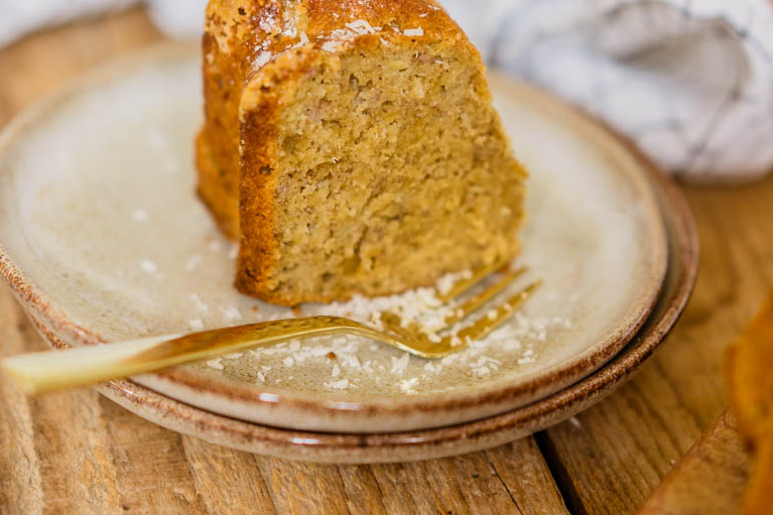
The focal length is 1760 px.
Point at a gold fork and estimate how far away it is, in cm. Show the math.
Position in the image: (275, 333)
Endpoints: (11, 377), (531, 292)
Apparent size = √((531 − 11)² + (377 − 292)²) = 527 px
Real size ≈ 12.2 cm
Depth = focal length × real size / apparent size = 1760 × 12.2 / 527 = 40.7 cm
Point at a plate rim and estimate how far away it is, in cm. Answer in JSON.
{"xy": [323, 404], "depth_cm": 39.1}
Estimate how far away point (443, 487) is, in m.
0.426
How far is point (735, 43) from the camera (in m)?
0.525
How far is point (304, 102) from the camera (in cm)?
43.6
